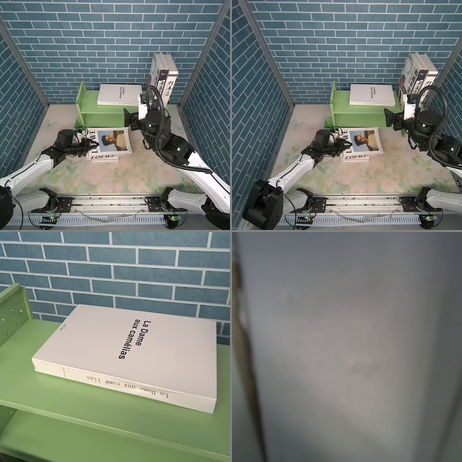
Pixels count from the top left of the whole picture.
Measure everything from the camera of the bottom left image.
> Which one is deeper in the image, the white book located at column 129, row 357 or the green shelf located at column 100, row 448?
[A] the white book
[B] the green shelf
B
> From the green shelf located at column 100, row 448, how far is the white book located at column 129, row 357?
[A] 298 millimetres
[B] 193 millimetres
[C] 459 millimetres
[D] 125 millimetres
B
